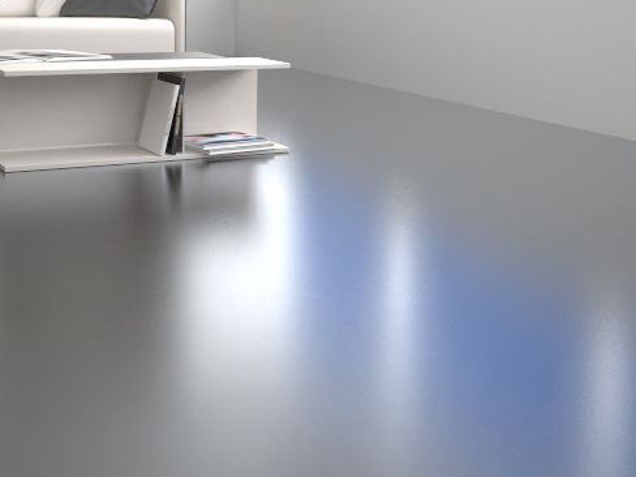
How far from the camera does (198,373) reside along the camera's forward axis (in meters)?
1.93

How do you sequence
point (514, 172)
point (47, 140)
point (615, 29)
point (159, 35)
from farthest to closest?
point (159, 35) → point (615, 29) → point (47, 140) → point (514, 172)

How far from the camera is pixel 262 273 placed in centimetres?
252

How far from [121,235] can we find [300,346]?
3.07 ft

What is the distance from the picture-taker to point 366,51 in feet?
21.2

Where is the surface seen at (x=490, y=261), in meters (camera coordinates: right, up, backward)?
(0.39, -0.05, -2.62)

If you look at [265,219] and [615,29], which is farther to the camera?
[615,29]

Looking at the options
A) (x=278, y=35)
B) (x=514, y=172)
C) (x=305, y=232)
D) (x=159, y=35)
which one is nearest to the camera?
(x=305, y=232)

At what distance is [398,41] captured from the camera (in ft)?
20.1

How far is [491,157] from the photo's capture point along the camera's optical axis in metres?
4.03

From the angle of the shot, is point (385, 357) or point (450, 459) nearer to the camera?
point (450, 459)

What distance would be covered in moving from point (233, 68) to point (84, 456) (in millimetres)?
2460

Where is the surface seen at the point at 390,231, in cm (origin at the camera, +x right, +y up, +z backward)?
(18, 2, -290)

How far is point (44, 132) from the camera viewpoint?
3.97m

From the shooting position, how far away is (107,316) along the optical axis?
2226 millimetres

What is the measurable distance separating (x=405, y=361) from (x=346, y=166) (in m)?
1.90

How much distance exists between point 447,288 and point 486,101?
3122 millimetres

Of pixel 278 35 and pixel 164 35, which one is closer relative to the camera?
pixel 164 35

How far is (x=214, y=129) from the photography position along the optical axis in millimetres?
4249

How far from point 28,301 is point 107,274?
229 mm

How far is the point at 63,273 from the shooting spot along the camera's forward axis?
2.52 m

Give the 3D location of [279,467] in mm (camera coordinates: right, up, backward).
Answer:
(-48, -295, -1582)

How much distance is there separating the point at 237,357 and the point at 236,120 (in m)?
2.37
